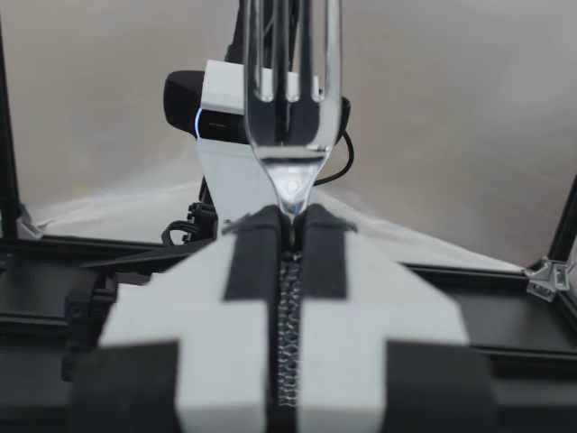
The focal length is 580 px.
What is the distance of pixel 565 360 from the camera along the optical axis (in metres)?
0.650

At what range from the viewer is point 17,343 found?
1.955 ft

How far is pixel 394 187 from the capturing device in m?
0.910

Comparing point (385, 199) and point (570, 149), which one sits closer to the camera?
point (570, 149)

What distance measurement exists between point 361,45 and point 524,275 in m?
0.402

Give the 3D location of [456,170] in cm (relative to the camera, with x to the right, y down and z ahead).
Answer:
(25.5, -8.2, 85.8)

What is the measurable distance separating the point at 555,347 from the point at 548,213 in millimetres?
226

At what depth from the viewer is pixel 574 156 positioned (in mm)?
784

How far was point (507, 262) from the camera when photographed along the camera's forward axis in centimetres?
87.7

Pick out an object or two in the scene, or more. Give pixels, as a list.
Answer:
- fork (289, 108)

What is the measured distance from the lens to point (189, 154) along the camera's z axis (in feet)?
2.873

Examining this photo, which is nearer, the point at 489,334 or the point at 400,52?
the point at 489,334

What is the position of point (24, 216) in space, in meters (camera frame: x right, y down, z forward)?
(-0.342, -0.011, 0.752)

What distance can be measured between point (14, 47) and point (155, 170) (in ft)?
0.857

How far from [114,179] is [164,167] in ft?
0.249

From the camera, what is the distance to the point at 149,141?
2.734 feet

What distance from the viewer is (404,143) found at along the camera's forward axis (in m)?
0.872

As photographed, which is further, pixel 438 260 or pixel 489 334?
pixel 438 260
